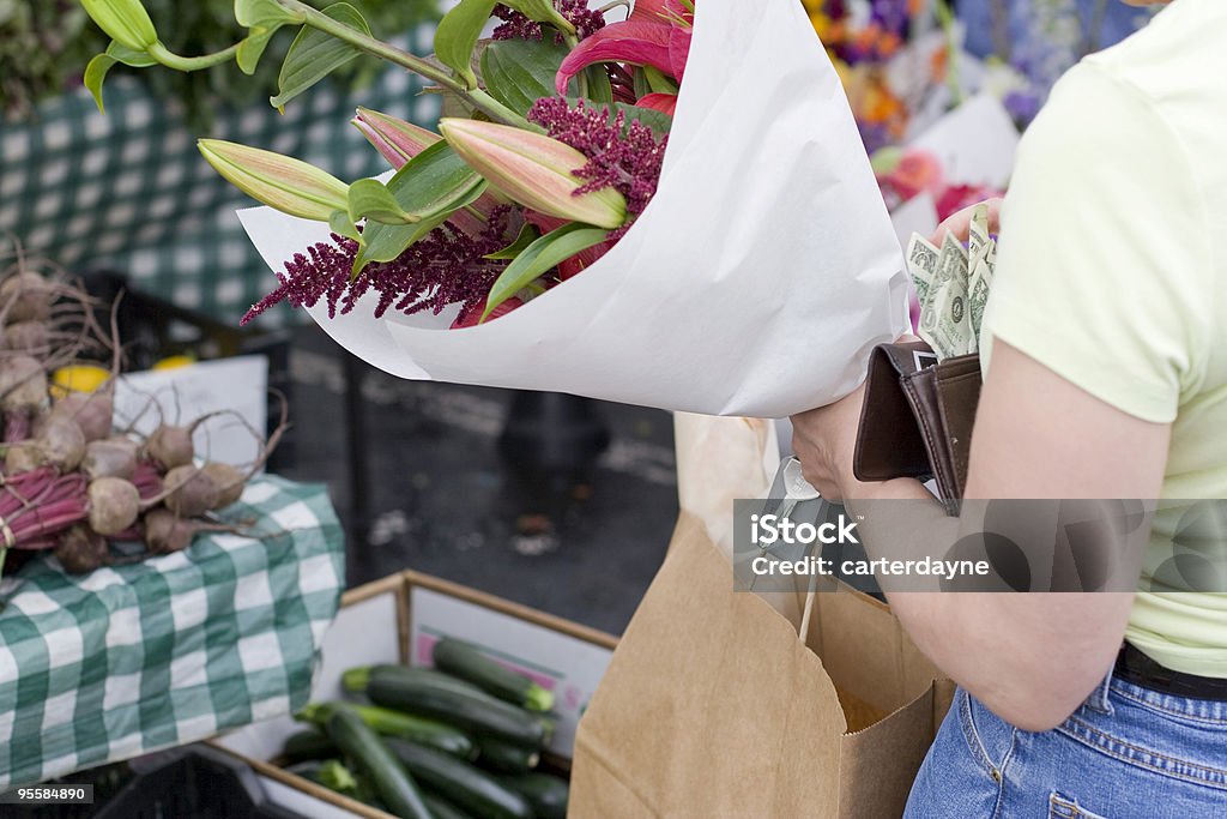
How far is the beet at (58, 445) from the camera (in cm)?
200.4
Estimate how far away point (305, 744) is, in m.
2.345
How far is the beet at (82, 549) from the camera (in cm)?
198.9
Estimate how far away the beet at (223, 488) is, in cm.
208.0
